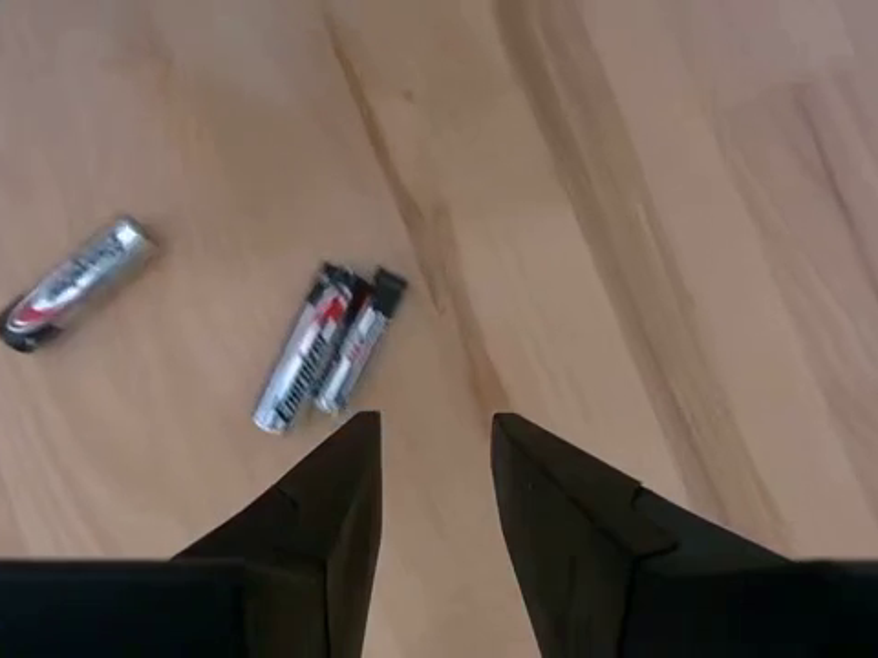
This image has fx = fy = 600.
In the tool frame, the silvery battery at (379, 304) is offset from the fingertips by fifteen millimetres to the left, six millimetres up and sixty-six millimetres forward.
